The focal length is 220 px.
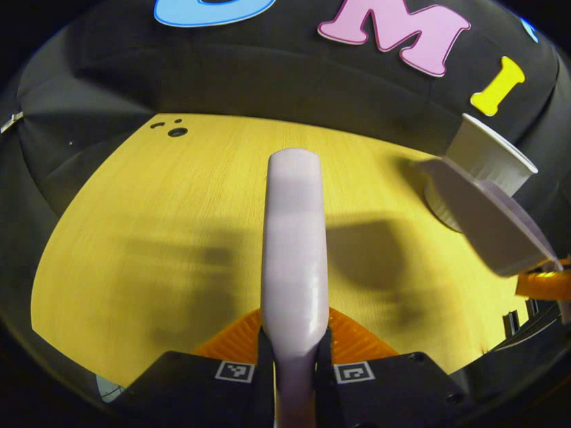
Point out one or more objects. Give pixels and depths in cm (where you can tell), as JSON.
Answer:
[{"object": "pale lilac broom handle", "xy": [294, 233], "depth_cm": 12.1}, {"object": "yellow desktop", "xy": [163, 233], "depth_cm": 28.0}, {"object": "dustpan", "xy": [487, 223]}, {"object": "bin", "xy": [494, 158]}]

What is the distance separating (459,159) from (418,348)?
389mm

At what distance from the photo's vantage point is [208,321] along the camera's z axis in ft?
0.693

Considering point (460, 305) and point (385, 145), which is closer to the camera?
point (460, 305)

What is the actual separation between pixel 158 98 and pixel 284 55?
1.297ft

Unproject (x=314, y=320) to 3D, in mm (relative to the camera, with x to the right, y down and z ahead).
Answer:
(14, 62, 100)

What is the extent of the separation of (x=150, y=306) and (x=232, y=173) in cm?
29.1

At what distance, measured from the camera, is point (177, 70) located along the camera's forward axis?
403 millimetres

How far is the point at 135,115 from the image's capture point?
51.5 centimetres

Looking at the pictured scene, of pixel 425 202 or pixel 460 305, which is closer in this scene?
pixel 460 305

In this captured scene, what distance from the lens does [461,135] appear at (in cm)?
30.1

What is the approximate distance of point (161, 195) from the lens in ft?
1.076

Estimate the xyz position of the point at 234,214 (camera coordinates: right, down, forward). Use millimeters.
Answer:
(-78, 1, 327)

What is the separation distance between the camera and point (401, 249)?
1.063 feet

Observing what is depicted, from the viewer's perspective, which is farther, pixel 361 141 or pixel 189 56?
pixel 361 141

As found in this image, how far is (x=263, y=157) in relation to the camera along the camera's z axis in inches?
17.42

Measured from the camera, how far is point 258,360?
3.10 inches

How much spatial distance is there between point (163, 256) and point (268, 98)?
0.500m
